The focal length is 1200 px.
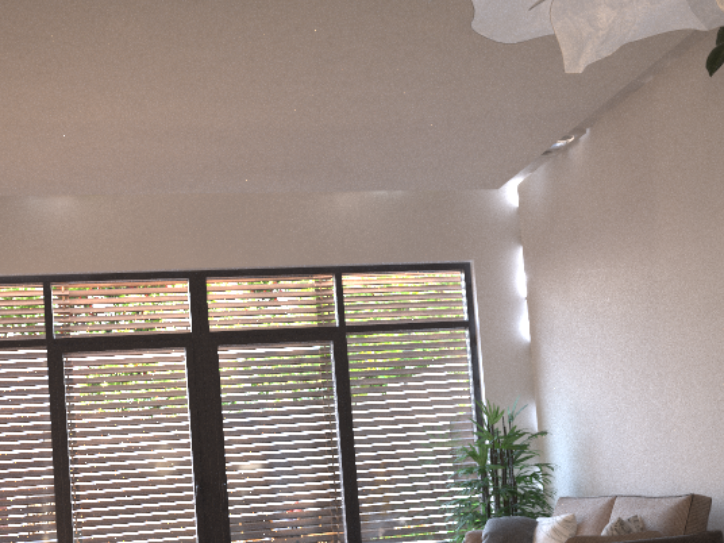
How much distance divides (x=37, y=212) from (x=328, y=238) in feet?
7.41

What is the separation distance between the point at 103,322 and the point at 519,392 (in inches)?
134

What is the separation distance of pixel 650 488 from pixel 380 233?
327 cm

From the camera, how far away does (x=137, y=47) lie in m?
6.33

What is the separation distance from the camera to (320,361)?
32.1 feet

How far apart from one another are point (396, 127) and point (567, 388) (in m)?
2.61

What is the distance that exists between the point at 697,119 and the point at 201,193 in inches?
163

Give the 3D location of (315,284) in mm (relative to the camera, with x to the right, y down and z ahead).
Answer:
(-379, 110, 9906)

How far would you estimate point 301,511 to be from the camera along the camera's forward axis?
9529 millimetres

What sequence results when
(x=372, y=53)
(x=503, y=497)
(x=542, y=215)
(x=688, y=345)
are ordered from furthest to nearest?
(x=542, y=215)
(x=503, y=497)
(x=688, y=345)
(x=372, y=53)

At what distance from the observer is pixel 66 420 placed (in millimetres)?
9237

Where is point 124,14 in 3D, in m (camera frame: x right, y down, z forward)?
(-1.12, -1.21, 5.90)

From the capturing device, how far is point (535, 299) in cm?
986

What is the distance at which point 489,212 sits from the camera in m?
10.1

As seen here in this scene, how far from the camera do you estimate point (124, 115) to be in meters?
7.38

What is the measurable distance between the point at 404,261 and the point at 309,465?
72.6 inches

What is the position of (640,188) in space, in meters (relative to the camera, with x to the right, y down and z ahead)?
(1.84, -0.55, 7.89)

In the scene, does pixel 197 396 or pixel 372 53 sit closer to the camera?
pixel 372 53

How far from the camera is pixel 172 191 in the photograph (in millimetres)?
9200

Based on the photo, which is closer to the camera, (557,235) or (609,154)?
(609,154)

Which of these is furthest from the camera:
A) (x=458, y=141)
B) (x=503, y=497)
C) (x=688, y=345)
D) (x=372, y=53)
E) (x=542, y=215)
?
(x=542, y=215)

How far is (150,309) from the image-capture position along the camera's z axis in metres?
9.59

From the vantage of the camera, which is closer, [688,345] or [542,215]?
[688,345]
